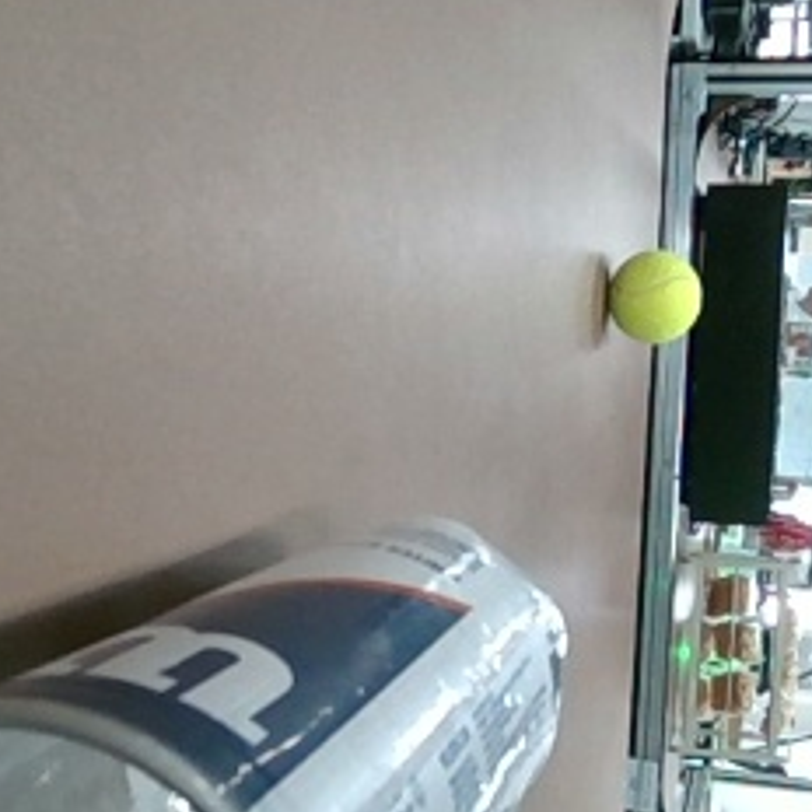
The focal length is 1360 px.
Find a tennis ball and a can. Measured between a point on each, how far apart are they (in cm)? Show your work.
Tennis ball: at (652, 288), depth ~ 97.0 cm
Can: at (334, 726), depth ~ 18.6 cm
Difference in the image plane ~ 25.0 cm
Depth difference = 97.0 - 18.6 = 78.4 cm
Distance = sqrt(difference in the image plane**2 + depth difference**2) = sqrt(25.0**2 + 78.4**2) = 82.3 cm
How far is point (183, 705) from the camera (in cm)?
16.8
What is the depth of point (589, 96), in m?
0.822
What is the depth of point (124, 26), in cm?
24.2
